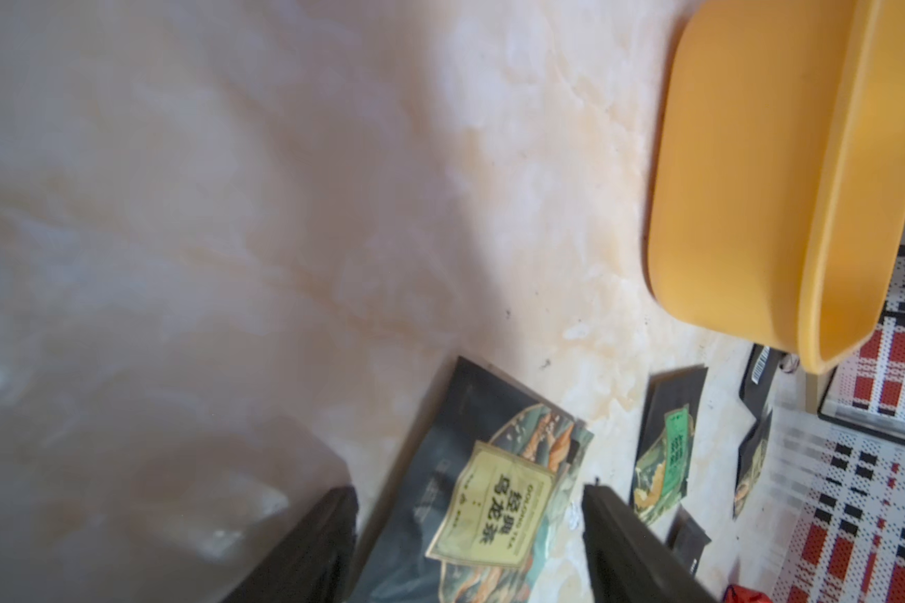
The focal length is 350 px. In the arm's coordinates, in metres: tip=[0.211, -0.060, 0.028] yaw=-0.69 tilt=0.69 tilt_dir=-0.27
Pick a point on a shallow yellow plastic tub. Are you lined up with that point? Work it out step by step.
Shallow yellow plastic tub: at (799, 100)
Going straight down, the gripper lands at: (425, 463)
Offset right in the picture ≈ 0.108 m
Offset up in the picture ≈ 0.107 m
Picture right, in the arm's axes = (cos(yaw), sin(yaw)) = (cos(-0.69), sin(-0.69)) = (0.771, -0.637)
Picture up, in the arm's axes = (-sin(yaw), cos(yaw)) = (0.637, 0.771)
Move = offset right × picture right + offset up × picture up = 0.108 × (0.771, -0.637) + 0.107 × (0.637, 0.771) = (0.151, 0.014) m
New position = tip + move = (0.211, -0.060) + (0.151, 0.014) = (0.362, -0.046) m
Distance to move = √(0.151² + 0.014²) = 0.152 m
Lined up (within 0.02 m)? 0.152 ≥ 0.02, so no
